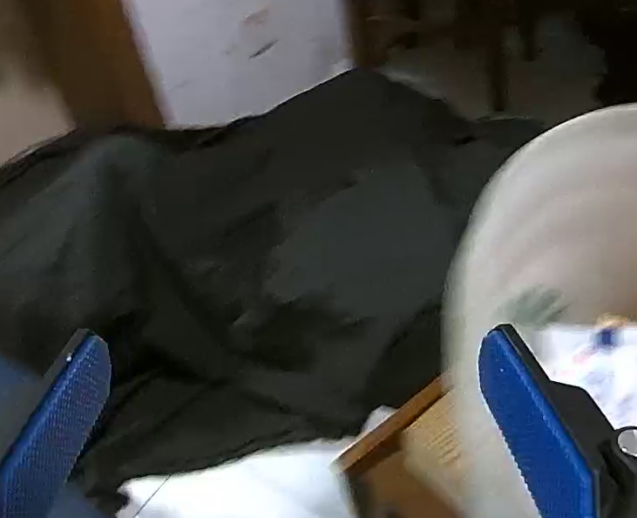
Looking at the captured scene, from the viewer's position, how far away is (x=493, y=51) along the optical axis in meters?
1.138

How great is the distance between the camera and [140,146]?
2.521 ft

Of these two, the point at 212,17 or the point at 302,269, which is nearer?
the point at 302,269

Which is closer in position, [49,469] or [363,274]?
[49,469]

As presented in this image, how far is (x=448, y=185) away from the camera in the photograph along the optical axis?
2.717 feet

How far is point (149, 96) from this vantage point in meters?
0.912

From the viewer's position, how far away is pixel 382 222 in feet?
2.529

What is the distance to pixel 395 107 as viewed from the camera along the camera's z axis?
3.430ft

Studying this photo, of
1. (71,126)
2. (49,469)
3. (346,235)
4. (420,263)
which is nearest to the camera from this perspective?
(49,469)

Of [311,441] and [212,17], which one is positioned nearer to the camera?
[311,441]

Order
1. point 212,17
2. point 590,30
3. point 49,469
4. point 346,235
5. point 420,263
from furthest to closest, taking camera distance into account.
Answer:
1. point 590,30
2. point 212,17
3. point 346,235
4. point 420,263
5. point 49,469

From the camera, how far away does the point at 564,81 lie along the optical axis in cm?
127.3

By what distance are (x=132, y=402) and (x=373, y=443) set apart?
0.460m

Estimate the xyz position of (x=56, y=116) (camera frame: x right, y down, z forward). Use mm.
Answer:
(-573, -297, 1035)

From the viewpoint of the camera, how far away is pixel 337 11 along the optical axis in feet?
4.295

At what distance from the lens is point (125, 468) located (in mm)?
749

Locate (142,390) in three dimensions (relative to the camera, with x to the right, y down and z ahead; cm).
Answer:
(-27.5, 21.5, 80.2)

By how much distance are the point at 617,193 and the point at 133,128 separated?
0.843 m

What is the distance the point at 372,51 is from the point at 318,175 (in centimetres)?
67.1

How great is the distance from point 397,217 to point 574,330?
47.7 cm

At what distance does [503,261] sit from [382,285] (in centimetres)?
42.8

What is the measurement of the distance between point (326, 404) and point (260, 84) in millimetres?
750

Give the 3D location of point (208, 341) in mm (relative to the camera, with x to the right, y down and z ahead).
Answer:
(-163, 126, 787)
